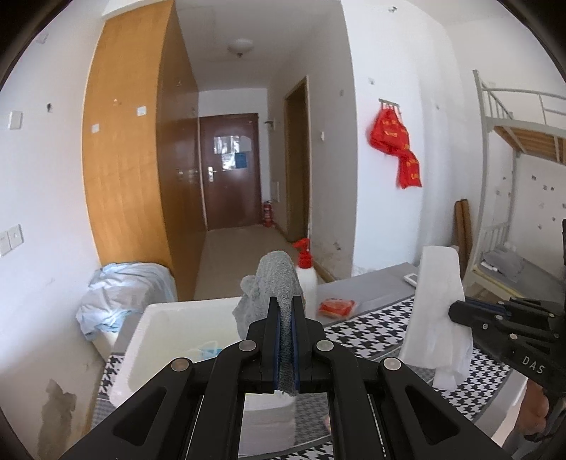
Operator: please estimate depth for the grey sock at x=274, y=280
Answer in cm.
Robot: 12.1
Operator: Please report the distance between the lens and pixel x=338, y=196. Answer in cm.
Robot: 164.4
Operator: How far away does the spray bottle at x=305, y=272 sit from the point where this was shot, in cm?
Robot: 39.5
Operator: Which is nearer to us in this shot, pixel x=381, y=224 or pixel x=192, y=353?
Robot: pixel x=192, y=353
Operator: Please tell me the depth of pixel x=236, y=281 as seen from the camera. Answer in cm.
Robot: 211.6
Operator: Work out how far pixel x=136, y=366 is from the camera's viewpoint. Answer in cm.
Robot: 16.5
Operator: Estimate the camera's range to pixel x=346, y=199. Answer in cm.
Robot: 153.1
